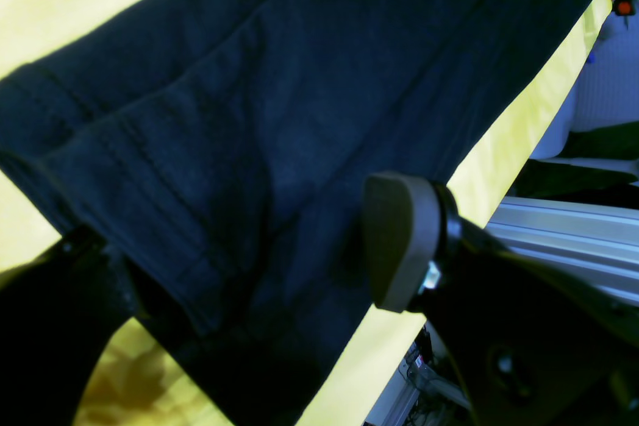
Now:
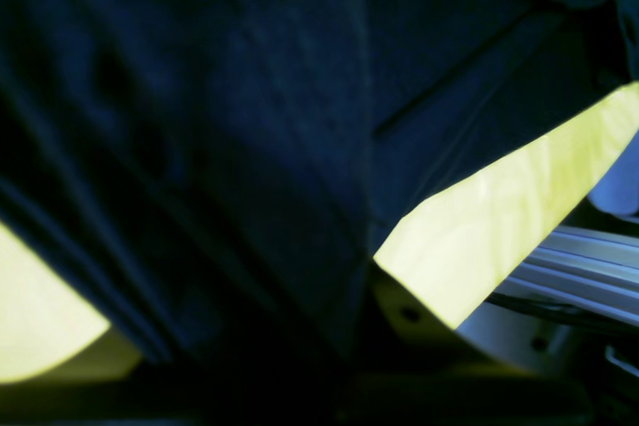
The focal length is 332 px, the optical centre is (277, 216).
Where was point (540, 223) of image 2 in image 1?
[486, 203]
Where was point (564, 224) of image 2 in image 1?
[507, 194]
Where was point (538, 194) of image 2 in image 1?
[483, 173]
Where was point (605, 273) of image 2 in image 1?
[552, 245]
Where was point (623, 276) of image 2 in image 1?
[569, 246]
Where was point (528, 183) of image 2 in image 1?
[473, 164]
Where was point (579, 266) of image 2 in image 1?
[526, 239]
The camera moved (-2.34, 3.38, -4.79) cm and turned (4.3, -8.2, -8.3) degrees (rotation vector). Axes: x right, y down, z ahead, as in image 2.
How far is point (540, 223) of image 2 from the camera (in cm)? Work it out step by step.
Match in image 1: (486, 203)
Lens distortion: small
Without the rotation = (486, 203) rotated by (-4.3, 8.2, 8.3) degrees = (558, 265)
Parallax in y = 265 - 223 = 42 px
Pixels from centre = 265 - 216 = 49 px
Depth = (focal length * move down - pixels from centre * move ahead) / parallax = (332 * 3.38 - 49 * (-4.79)) / 42 = (1122.16 - (-234.71)) / 42 = 1356.87 / 42 = 32.3 cm
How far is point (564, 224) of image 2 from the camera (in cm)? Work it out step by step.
Match in image 1: (507, 194)
Lens distortion: small
Without the rotation = (507, 194) rotated by (-4.3, 8.2, 8.3) degrees = (585, 259)
Parallax in y = 259 - 224 = 35 px
Pixels from centre = 259 - 216 = 43 px
Depth = (focal length * move down - pixels from centre * move ahead) / parallax = (332 * 3.38 - 43 * (-4.79)) / 35 = (1122.16 - (-205.97)) / 35 = 1328.13 / 35 = 37.9 cm
